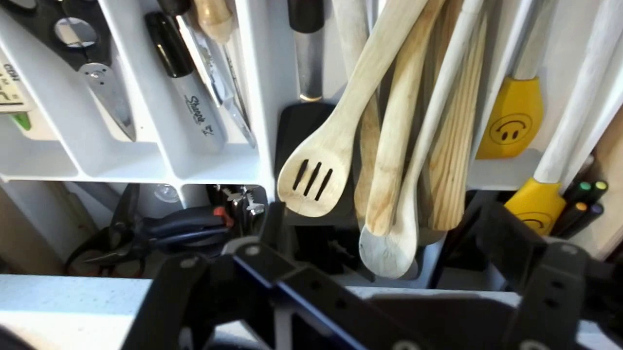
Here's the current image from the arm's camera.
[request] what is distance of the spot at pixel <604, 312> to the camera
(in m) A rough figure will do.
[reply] Roughly 0.11 m from the viewpoint.
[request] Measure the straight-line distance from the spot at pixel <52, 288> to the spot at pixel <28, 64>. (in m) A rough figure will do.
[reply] Estimated: 0.20 m.
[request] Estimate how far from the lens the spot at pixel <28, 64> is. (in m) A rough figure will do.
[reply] It's about 0.29 m away.
